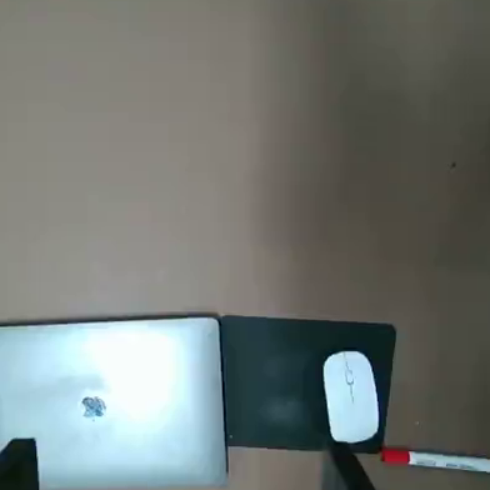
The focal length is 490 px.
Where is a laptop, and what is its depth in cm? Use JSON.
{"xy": [116, 399], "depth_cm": 57.8}
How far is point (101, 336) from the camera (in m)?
0.566
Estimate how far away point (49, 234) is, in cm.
55.9
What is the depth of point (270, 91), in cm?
52.9
